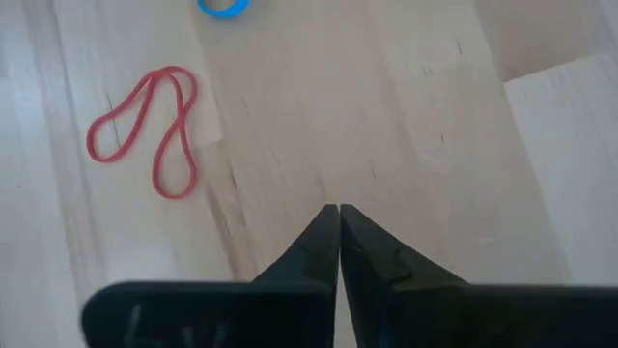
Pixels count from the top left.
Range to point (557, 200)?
13.6 centimeters
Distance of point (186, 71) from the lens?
18.0 centimeters
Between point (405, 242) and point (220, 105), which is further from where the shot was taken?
point (220, 105)
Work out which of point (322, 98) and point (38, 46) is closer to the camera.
point (322, 98)
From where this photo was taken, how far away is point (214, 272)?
16.8 centimeters
